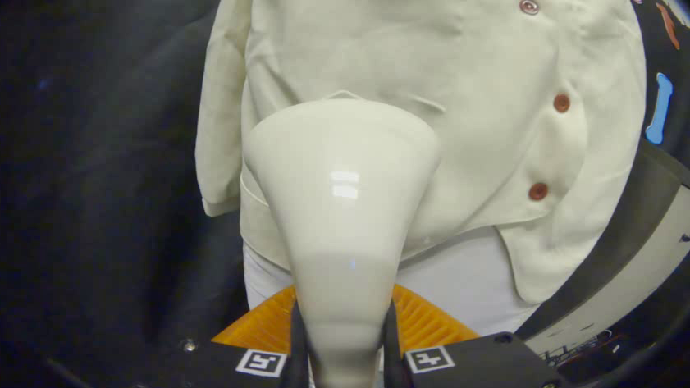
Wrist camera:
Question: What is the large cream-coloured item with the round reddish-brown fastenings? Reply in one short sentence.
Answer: It is a cream garment that looks like a shirt or jacket.

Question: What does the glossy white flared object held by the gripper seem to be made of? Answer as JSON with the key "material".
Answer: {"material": "plastic"}

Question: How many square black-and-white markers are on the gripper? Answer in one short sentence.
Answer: There are two square black-and-white markers on the gripper.

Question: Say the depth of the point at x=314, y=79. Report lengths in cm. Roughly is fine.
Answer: Close to 13 cm.

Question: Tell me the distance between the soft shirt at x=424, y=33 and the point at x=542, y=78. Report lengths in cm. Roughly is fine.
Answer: It comes to 8 cm.

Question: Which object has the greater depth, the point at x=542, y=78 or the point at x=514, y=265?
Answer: Farther: the point at x=514, y=265

